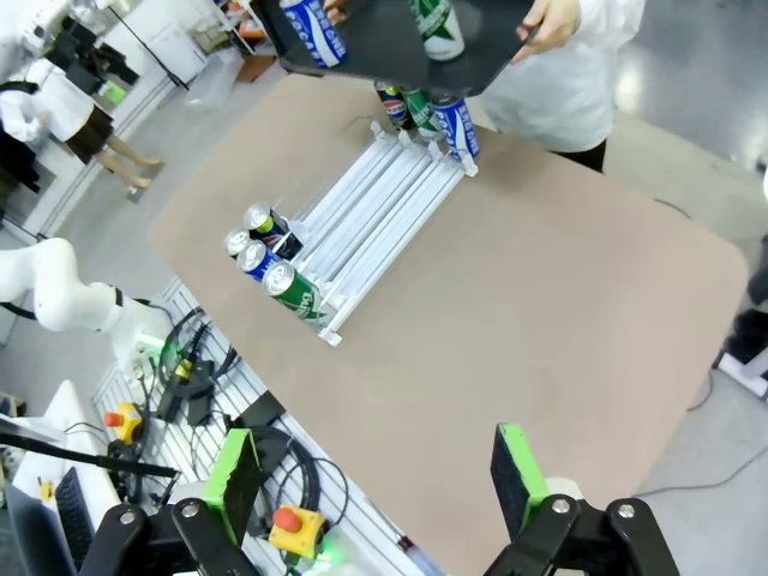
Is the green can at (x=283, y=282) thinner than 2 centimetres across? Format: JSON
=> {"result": false}
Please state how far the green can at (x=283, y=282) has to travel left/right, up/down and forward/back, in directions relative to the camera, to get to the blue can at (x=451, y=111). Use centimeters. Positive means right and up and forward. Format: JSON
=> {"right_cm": 23.9, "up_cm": 27.0, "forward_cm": 5.5}
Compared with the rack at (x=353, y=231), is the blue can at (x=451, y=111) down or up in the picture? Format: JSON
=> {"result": "up"}
